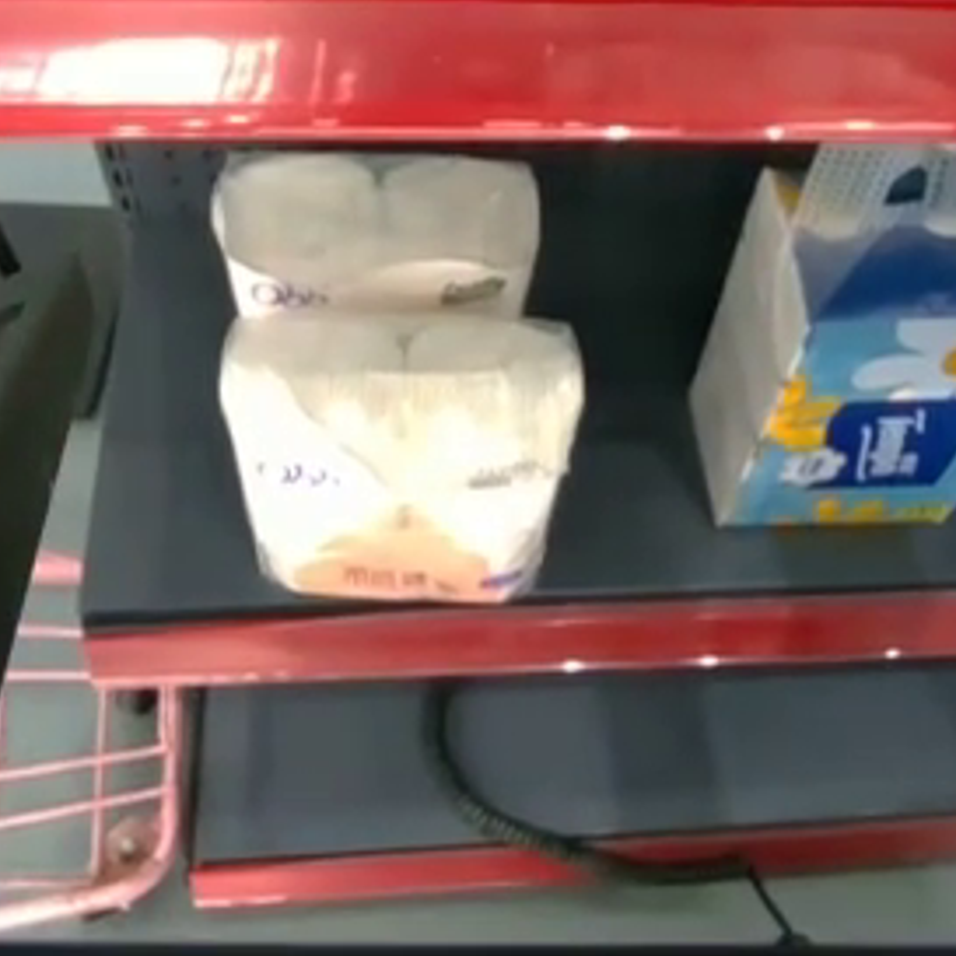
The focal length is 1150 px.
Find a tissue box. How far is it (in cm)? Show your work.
Position in the image: (404, 414)
Edges: (237, 452), (566, 462)
Size in pixels = √((566 - 237)² + (462 - 452)²) = 329 px
Real size ≈ 15.8 cm
Distance = focal length · real size / size in pixels = 1150 · 15.8 / 329 = 55.2 cm
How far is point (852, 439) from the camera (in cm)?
60.0
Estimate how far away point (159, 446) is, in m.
0.70
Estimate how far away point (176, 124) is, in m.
0.30
